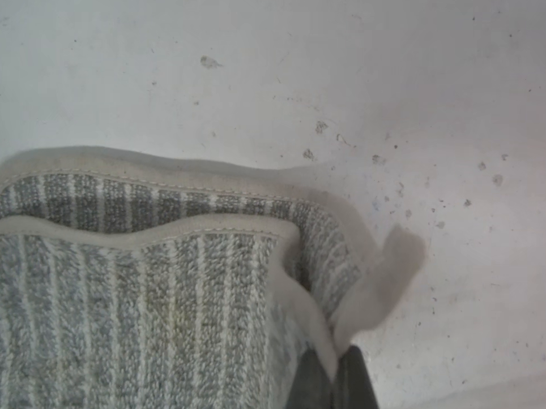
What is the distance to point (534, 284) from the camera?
17.8cm

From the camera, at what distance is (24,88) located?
0.586 feet

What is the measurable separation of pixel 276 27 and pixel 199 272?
10.7 centimetres

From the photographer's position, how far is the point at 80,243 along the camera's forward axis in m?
0.183

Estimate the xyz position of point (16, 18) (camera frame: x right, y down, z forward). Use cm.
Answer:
(-10.8, -7.5, 17.4)

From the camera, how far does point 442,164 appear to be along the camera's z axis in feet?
0.557

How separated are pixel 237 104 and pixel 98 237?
0.079 metres

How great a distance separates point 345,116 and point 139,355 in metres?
0.136

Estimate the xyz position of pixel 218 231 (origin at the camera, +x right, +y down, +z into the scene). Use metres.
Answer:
(-0.022, 0.010, 0.174)

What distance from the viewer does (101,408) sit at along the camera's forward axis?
0.651ft

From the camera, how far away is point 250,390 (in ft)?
0.618

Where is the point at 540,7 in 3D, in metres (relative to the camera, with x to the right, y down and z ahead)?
(0.126, -0.086, 0.153)

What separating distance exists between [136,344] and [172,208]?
5.9 centimetres

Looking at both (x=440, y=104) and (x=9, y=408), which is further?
(x=9, y=408)

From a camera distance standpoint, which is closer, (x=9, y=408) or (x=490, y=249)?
(x=490, y=249)

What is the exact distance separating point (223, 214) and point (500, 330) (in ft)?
0.479

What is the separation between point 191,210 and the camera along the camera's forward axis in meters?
0.178

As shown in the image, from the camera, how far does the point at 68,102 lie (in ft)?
0.583

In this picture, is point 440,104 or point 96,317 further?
point 96,317

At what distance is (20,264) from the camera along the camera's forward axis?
0.622ft

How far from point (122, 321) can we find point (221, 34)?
126mm
